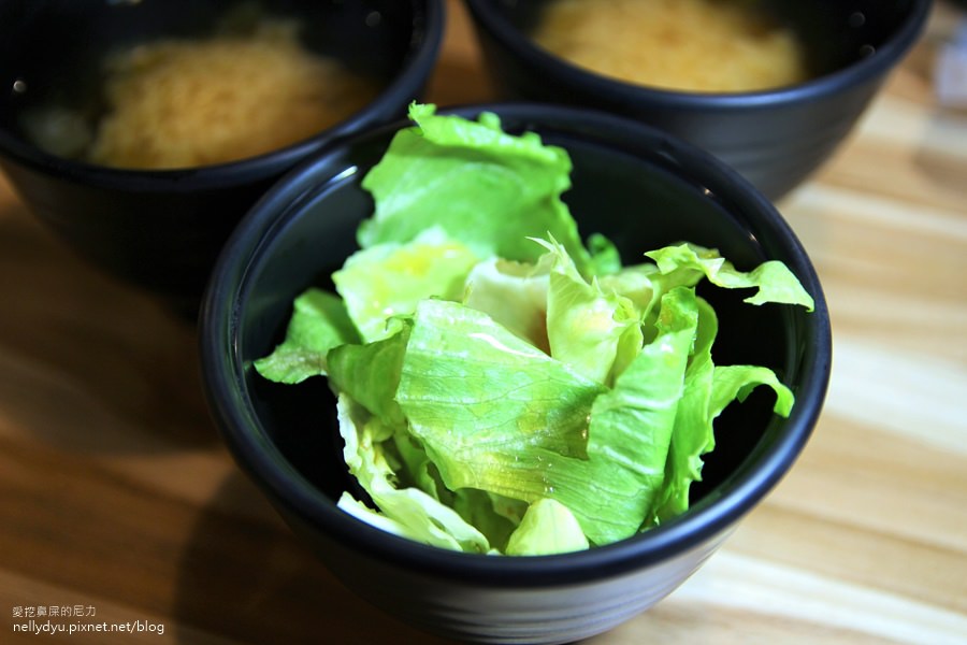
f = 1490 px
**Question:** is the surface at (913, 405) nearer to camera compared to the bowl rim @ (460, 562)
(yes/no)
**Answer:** no

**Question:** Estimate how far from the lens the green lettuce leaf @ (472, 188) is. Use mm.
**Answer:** 325

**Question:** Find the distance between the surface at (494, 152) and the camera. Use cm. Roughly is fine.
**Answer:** 31

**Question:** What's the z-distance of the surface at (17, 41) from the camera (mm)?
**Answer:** 363

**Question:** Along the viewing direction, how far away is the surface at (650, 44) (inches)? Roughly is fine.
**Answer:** 15

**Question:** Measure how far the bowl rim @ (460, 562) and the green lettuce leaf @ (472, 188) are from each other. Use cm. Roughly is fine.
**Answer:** 10

